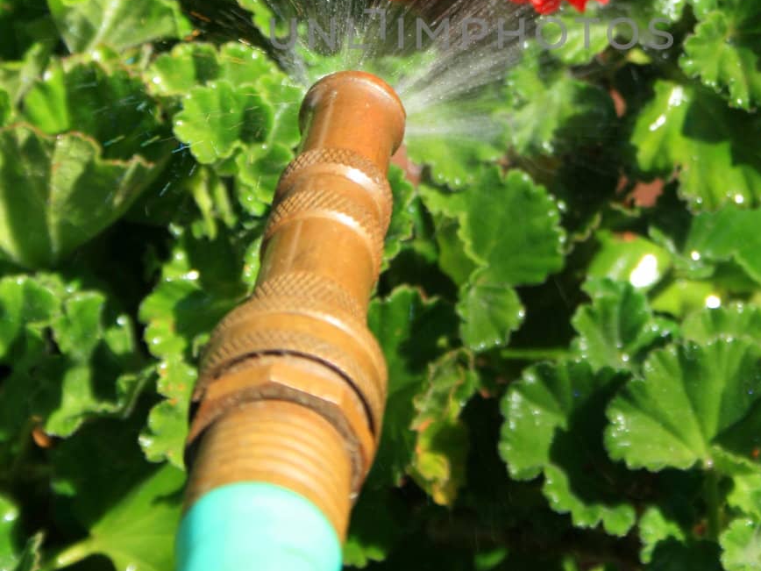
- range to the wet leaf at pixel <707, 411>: 57.7 cm
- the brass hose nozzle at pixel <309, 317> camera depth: 40.6 cm
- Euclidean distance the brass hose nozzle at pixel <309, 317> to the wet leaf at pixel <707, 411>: 20.4 cm
